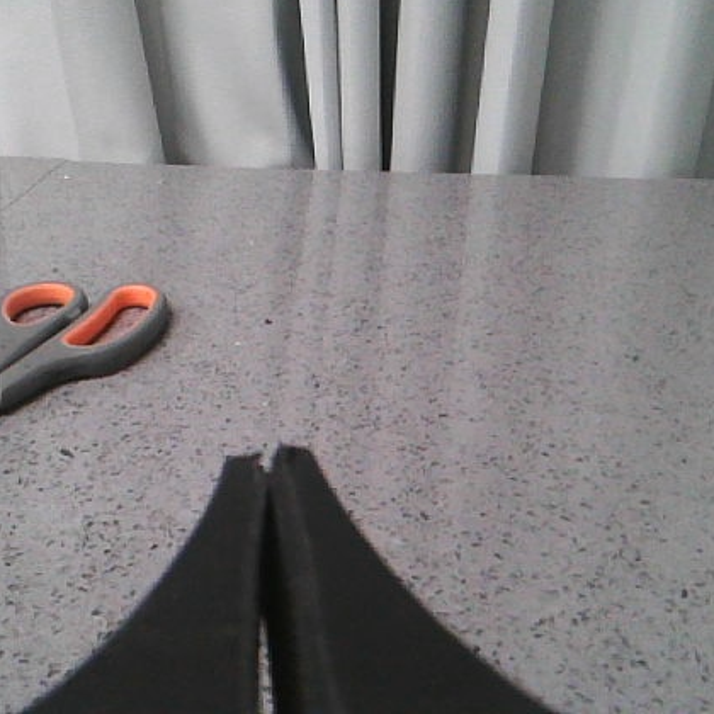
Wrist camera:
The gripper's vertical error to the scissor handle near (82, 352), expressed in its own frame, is 7 cm down.
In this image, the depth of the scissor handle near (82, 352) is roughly 33 cm.
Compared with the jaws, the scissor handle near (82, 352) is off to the left.
